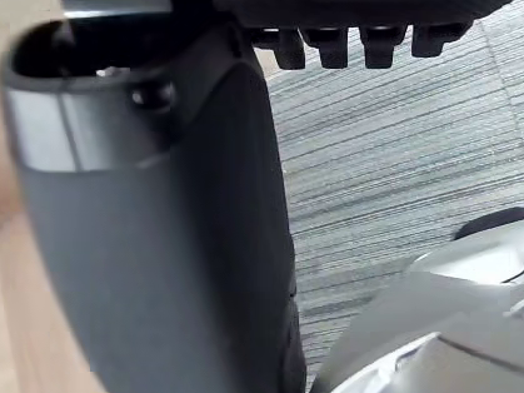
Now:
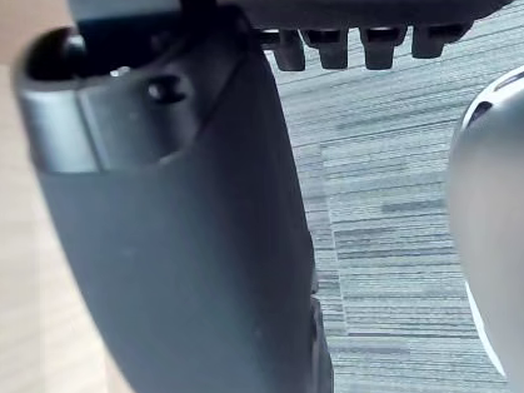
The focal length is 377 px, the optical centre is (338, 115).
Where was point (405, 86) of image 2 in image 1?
[307, 187]
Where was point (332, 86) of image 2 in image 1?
hidden
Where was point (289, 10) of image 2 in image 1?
on the gripper
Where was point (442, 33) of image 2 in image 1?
on the gripper
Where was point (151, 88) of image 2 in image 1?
on the gripper
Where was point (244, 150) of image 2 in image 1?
on the gripper
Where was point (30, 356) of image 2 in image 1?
out of view
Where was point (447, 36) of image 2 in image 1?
on the gripper
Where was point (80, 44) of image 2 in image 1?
on the gripper
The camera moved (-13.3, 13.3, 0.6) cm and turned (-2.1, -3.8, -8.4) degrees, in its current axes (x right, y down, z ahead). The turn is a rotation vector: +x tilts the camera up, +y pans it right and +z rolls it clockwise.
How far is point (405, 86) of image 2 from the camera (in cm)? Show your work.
In image 1: (307, 187)
Lens distortion: small
Corrected for the turn = (307, 187) rotated by (2.1, 3.8, 8.4) degrees = (323, 169)
Shift in y = 169 - 86 = 83 px
Pixels from centre = 169 - 115 = 54 px
Depth = (focal length · move down - pixels from centre · move ahead) / shift = (377 · 13.3 - 54 · 0.6) / 83 = (5014.1 - 32.4) / 83 = 4981.7 / 83 = 60.0 cm
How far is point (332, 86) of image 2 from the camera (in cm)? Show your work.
In image 1: hidden, so can't triangulate
Depth ≈ 65.2 cm
